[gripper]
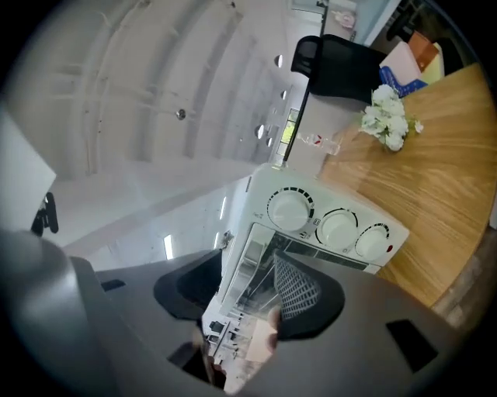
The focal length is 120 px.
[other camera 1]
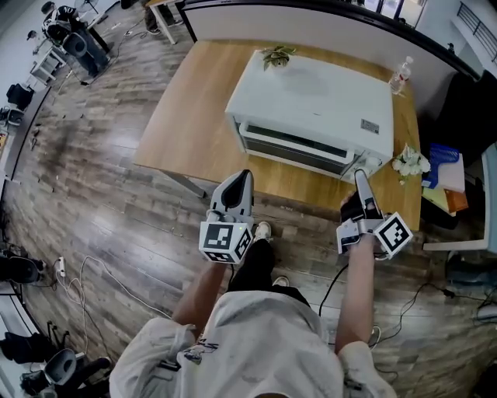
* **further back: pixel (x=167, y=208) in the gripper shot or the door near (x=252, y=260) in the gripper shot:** pixel (x=167, y=208) in the gripper shot
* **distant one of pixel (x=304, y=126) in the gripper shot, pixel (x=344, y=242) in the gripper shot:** pixel (x=304, y=126) in the gripper shot
